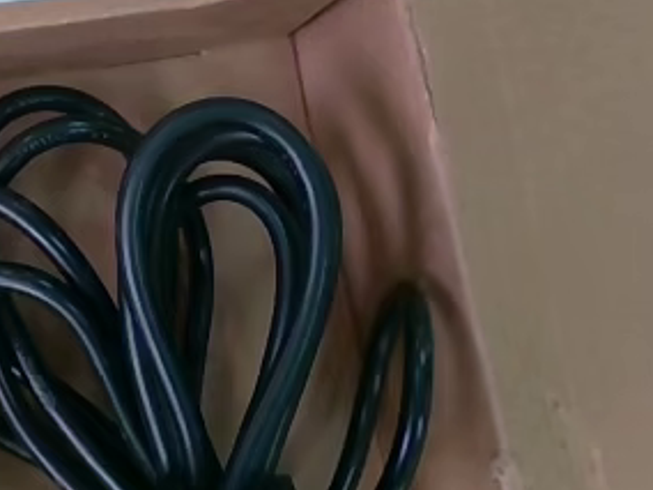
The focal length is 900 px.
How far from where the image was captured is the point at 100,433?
213 mm

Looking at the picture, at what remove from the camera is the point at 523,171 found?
0.776 feet

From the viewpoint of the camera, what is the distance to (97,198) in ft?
0.788

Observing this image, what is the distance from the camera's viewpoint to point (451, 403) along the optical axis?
0.233 meters

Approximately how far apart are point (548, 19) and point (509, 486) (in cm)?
12.0

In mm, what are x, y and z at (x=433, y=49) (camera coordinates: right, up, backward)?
(26, 48, -226)

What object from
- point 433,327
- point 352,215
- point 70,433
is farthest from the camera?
point 352,215

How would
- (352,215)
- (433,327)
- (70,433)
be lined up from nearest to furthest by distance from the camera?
1. (70,433)
2. (433,327)
3. (352,215)

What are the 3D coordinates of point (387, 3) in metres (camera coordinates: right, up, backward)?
(0.015, 0.060, -0.225)

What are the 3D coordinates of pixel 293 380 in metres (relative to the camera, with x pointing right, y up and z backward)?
(-0.007, -0.026, -0.180)

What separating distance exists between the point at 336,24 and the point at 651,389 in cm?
12.6

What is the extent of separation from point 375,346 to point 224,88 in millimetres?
84

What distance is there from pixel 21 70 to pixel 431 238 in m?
0.112

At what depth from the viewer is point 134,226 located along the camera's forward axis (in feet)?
0.589

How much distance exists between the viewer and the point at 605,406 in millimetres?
241

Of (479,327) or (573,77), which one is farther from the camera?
(573,77)

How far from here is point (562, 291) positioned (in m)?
0.238

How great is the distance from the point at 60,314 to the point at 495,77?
12.3 cm

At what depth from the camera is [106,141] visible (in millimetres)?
225

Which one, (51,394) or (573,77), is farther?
(573,77)

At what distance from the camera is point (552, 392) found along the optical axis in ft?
0.765

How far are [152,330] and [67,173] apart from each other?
0.078 metres

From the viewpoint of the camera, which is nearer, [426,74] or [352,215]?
[426,74]
